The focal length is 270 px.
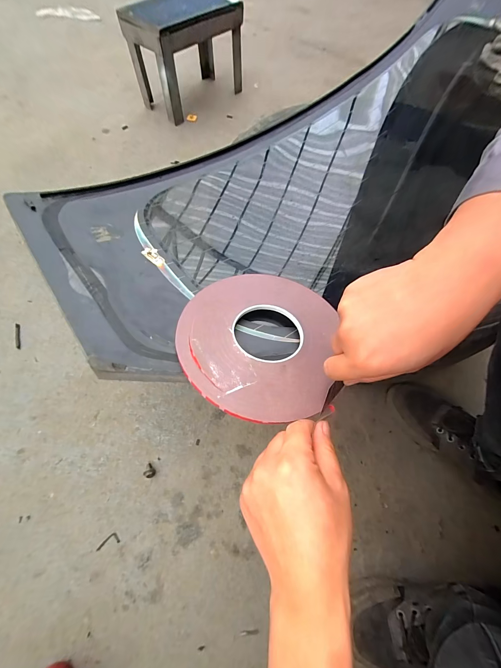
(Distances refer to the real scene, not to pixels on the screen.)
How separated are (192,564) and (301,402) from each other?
0.358 meters

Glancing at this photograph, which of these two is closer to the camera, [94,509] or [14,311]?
[94,509]

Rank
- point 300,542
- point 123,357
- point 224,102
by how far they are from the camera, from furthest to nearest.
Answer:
point 224,102
point 123,357
point 300,542

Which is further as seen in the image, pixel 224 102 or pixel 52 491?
pixel 224 102

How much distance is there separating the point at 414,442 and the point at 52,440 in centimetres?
67.5

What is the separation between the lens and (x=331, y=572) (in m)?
0.159

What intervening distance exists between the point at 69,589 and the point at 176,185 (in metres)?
0.649

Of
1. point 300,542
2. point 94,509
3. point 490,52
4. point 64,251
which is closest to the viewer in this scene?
point 300,542

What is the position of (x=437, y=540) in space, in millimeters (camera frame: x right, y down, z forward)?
(306, 343, 422)

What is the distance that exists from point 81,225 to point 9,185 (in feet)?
2.248

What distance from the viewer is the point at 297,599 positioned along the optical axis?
0.512 feet

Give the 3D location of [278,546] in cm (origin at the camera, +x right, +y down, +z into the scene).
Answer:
(1.9, 14.8, 17.6)

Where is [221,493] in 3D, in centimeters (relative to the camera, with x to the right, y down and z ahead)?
(-5.1, 28.3, 44.8)

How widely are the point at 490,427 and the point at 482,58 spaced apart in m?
0.820

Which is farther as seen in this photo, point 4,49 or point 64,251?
point 4,49

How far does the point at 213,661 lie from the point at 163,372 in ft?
1.441

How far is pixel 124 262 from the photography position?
0.341 metres

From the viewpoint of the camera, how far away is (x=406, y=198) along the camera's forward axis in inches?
18.83

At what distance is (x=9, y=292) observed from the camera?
24.39 inches

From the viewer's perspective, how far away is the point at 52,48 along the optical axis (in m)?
1.105

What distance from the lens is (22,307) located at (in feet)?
1.979

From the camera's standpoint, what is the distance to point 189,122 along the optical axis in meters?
0.944

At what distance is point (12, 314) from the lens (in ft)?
1.935
